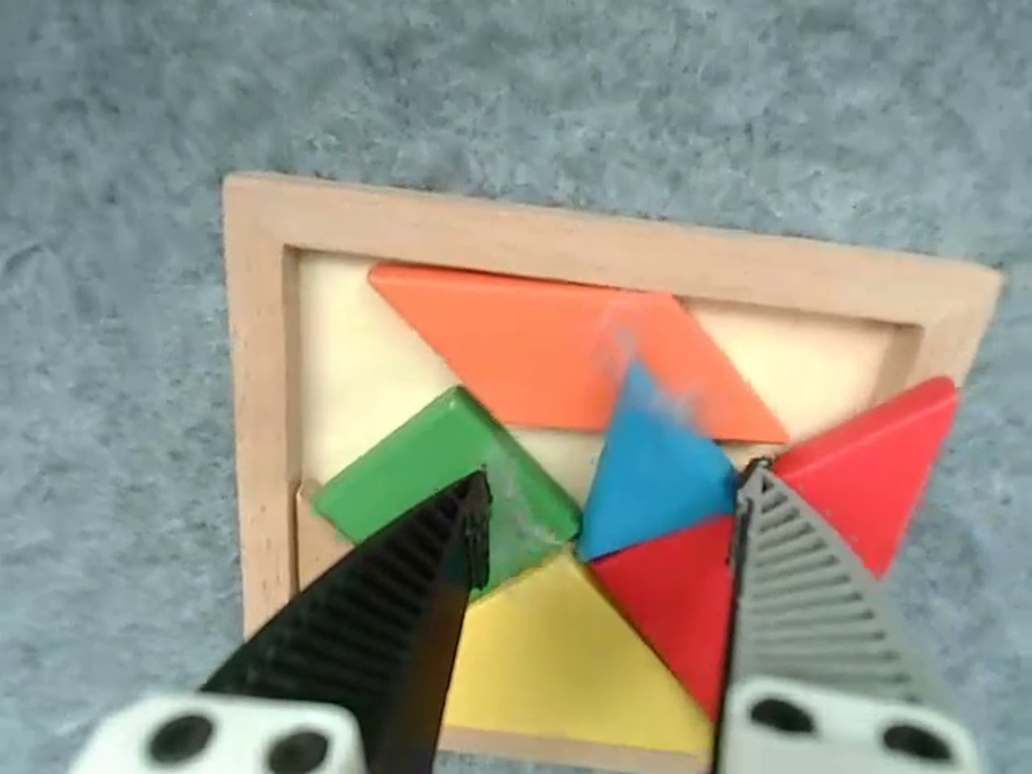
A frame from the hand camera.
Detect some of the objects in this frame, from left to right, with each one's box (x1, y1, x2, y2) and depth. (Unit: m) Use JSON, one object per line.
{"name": "wooden puzzle tray", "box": [224, 173, 1001, 772], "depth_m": 0.128}
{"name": "green square block", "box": [314, 387, 580, 598], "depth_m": 0.126}
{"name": "orange parallelogram block", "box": [369, 263, 787, 443], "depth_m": 0.120}
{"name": "yellow block", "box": [445, 553, 711, 755], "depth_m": 0.146}
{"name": "blue triangle block", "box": [577, 363, 737, 561], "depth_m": 0.125}
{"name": "orange parallelogram block", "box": [590, 377, 956, 718], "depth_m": 0.117}
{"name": "red triangle block", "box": [590, 516, 732, 719], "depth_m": 0.136}
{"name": "red triangle block", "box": [772, 377, 958, 576], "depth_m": 0.117}

